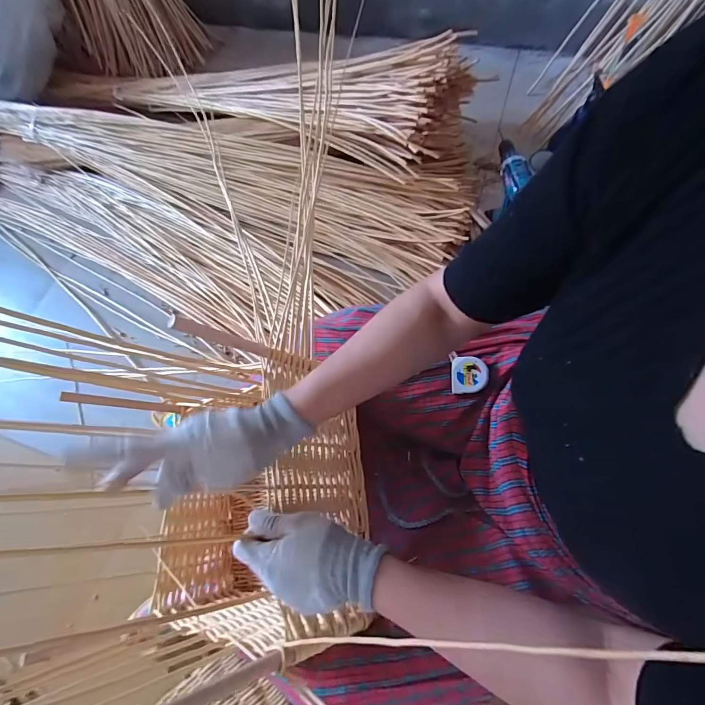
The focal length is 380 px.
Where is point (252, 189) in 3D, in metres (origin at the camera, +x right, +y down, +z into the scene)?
(-0.282, -0.457, 1.056)

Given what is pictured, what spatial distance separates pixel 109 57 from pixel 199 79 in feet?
1.840

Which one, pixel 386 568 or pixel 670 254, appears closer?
pixel 670 254

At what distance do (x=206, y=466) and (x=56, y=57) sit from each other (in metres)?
1.880

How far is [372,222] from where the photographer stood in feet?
3.312

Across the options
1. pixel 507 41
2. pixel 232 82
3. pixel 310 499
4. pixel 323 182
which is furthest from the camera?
pixel 507 41

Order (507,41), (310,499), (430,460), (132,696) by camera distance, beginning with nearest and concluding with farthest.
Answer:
1. (310,499)
2. (430,460)
3. (132,696)
4. (507,41)

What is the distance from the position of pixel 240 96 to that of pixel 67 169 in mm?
621

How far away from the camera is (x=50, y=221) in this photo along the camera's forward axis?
3.982ft

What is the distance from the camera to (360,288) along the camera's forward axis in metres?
1.019

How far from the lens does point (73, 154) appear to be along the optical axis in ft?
3.776

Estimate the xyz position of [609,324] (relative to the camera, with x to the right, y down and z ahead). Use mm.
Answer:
(156, -17, 229)

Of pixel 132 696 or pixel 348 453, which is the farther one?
pixel 132 696

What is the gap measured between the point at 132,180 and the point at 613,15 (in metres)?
1.400

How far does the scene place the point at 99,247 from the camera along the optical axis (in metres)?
1.160

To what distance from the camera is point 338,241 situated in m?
1.021

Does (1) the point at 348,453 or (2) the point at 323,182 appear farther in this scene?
(2) the point at 323,182

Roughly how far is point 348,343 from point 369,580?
22.9 centimetres

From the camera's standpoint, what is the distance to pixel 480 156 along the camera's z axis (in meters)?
1.210

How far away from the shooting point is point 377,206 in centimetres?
102.4

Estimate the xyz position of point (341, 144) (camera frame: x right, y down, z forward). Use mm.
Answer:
(-29, -570, 1030)

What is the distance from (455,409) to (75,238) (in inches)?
50.31

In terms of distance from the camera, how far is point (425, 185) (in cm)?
103.4
